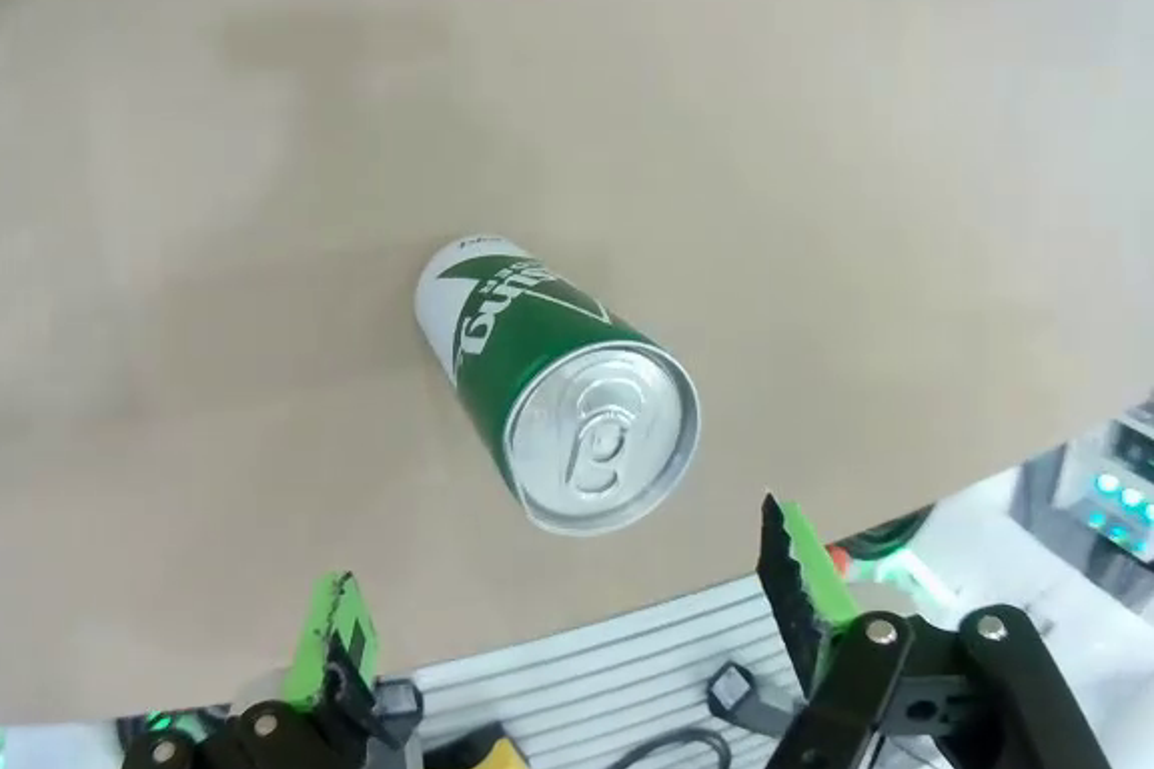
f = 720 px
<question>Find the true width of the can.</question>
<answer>46 mm</answer>
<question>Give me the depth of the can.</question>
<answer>159 mm</answer>
